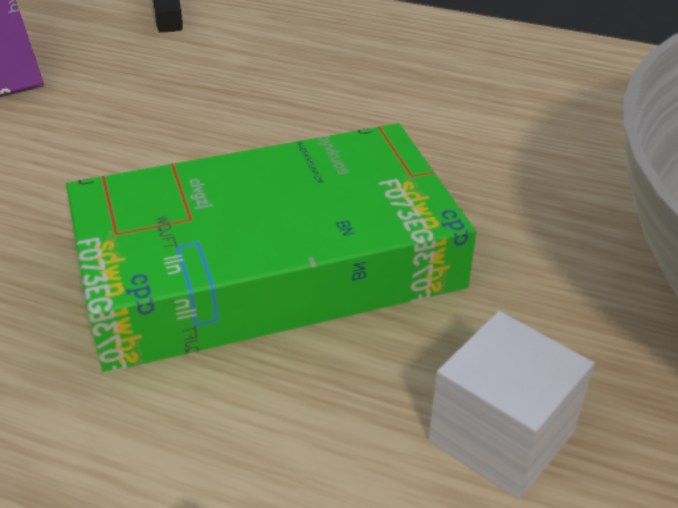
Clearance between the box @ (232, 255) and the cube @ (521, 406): 0.04 m
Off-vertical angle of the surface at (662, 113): 23°
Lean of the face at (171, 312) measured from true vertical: 0°
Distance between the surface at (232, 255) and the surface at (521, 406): 0.10 m
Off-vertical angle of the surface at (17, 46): 39°
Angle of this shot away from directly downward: 49°
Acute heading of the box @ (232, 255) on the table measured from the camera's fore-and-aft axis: 71°
